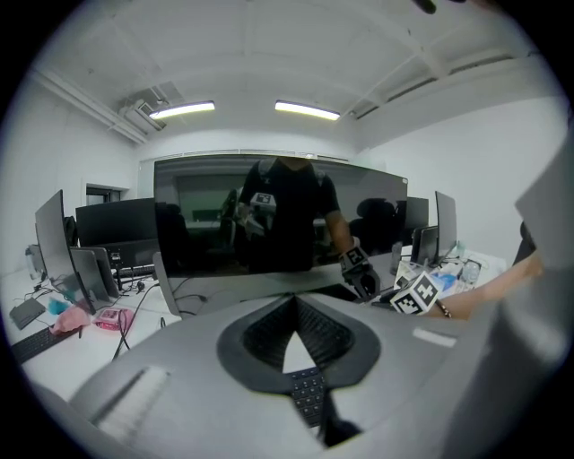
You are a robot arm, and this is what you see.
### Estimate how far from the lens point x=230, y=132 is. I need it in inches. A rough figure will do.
91

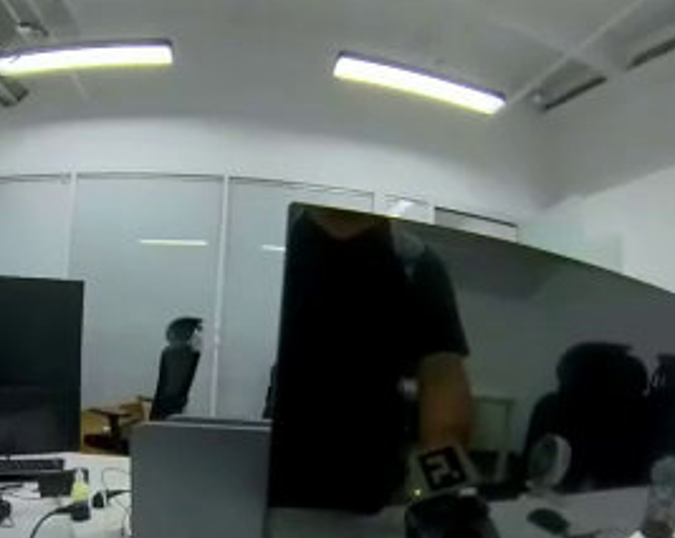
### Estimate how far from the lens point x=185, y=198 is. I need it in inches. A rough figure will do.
110

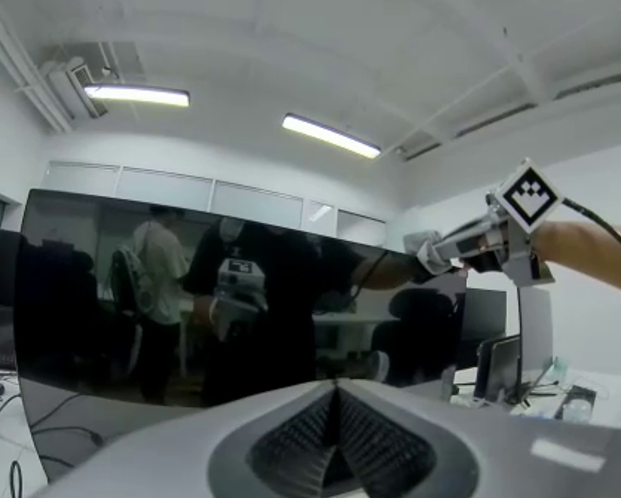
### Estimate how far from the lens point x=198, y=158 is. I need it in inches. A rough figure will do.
103

